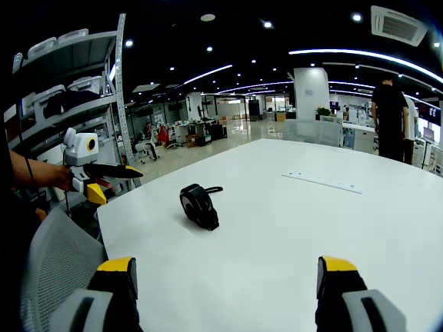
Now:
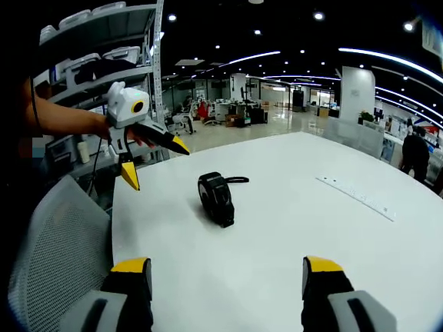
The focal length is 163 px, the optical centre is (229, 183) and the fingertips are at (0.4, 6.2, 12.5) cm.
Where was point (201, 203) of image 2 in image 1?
[185, 214]
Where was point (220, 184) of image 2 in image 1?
[201, 193]
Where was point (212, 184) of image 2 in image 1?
[194, 194]
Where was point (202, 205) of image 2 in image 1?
[186, 215]
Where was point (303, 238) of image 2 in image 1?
[288, 231]
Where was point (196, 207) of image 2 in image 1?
[181, 218]
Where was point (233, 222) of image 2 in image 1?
[218, 224]
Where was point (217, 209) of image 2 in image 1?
[202, 215]
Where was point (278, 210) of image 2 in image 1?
[255, 207]
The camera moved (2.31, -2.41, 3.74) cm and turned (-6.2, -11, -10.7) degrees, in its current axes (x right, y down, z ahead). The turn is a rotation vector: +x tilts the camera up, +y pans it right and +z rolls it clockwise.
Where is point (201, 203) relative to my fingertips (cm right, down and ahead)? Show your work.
Match in image 1: (185, 214)
Lens distortion: too large to triangulate
Depth ≈ 35.7 cm
Right of the camera ≈ -6.0 cm
Down from the camera ≈ 4.5 cm
From the fingertips = (right, down, depth) - fingertips = (-6.0, 4.5, 35.7) - (0.4, 6.2, 12.5) = (-6.4, -1.7, 23.2) cm
Between the fingers? no
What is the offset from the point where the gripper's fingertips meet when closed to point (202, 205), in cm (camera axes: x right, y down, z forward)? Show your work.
Match in image 1: (186, 215)
Lens distortion: too large to triangulate
Depth ≈ 35.8 cm
Right of the camera ≈ -5.9 cm
Down from the camera ≈ 5.0 cm
From the fingertips = (right, down, depth) - fingertips = (-5.9, 5.0, 35.8) - (0.4, 6.2, 12.5) = (-6.3, -1.2, 23.3) cm
Between the fingers? no
